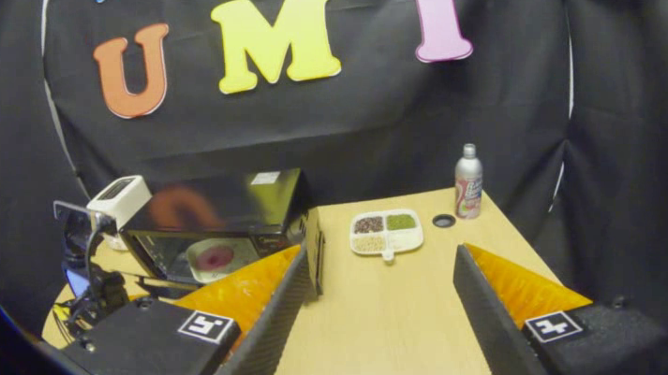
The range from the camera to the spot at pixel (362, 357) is 38.9 cm.
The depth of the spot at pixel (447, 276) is 51.2 cm.
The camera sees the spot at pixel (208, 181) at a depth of 63.1 cm.
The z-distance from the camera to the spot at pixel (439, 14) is 64.5 cm.
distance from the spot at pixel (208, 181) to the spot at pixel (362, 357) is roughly 49.8 cm
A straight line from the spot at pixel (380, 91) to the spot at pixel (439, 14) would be 30.3 cm long.
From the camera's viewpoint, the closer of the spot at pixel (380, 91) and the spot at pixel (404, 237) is the spot at pixel (404, 237).
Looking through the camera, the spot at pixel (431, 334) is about 40.4 cm away.
